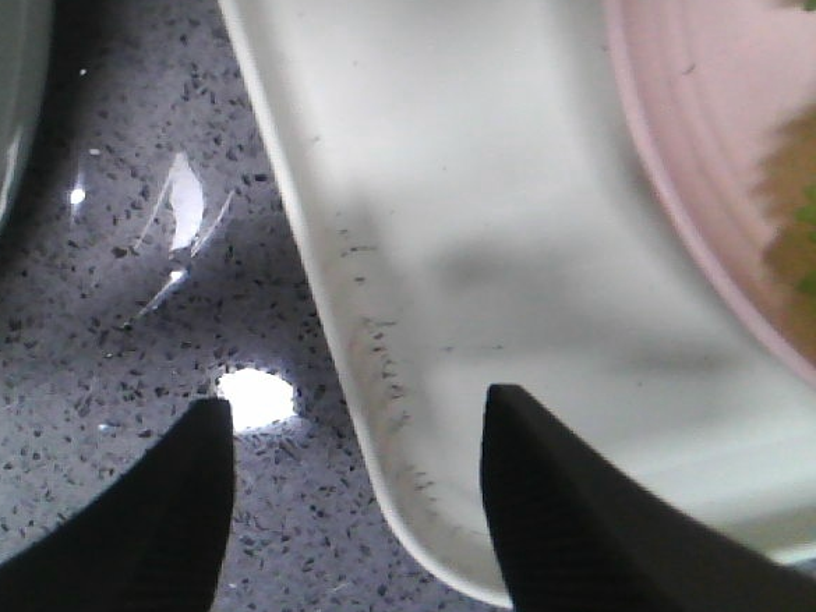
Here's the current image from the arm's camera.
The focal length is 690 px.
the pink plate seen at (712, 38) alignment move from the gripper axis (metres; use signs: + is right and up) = [0.067, 0.064]
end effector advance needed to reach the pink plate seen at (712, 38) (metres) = 0.035
